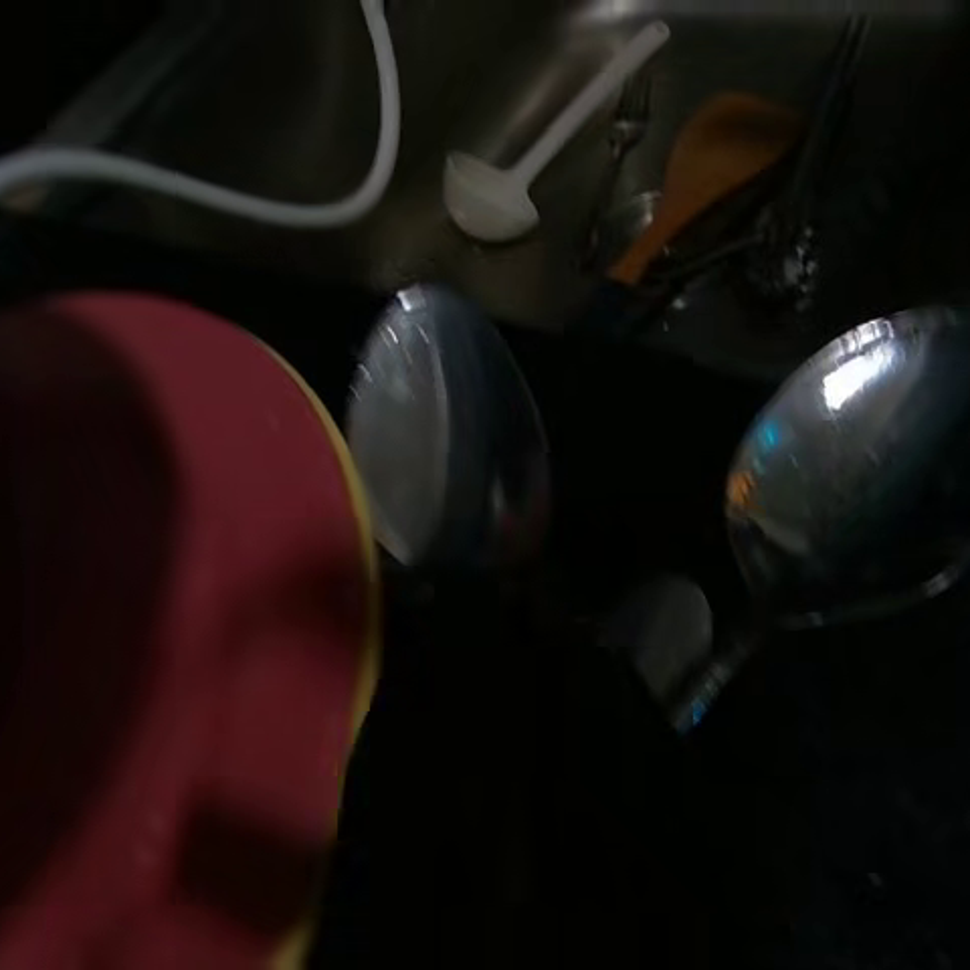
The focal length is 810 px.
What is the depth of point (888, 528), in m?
0.13
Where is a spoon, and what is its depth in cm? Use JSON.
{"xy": [876, 475], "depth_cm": 12.8}
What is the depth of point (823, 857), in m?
0.12
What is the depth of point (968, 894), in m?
0.12
